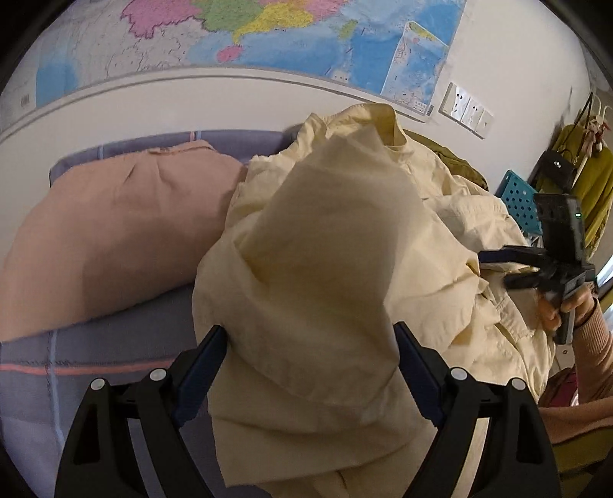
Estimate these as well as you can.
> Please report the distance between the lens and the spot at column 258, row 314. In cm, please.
~10.5 cm
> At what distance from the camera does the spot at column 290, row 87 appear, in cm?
~30.5 cm
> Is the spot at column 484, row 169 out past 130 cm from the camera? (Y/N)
N
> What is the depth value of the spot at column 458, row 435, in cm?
~4.0 cm
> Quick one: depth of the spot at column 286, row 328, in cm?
~10.2 cm
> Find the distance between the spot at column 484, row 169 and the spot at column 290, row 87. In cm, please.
~70.5 cm
